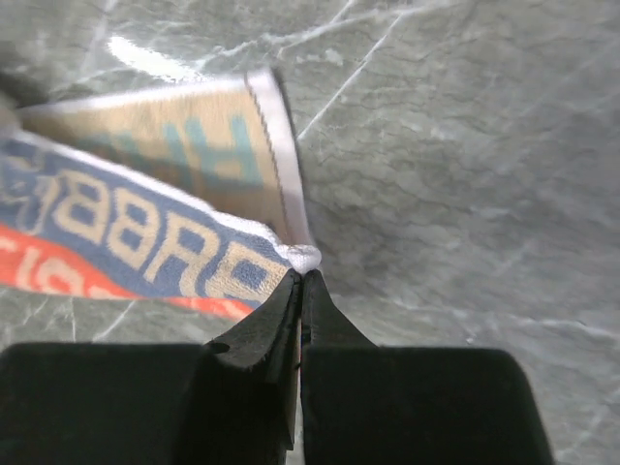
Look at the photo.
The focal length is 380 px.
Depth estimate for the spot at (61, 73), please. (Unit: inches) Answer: 7.9 in
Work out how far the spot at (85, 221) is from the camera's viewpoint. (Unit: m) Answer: 0.225 m
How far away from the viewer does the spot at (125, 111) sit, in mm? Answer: 202 mm
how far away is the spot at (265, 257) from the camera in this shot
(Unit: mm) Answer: 190 mm
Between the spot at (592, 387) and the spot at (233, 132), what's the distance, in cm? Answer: 25.5 cm
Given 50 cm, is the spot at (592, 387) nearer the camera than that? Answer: yes
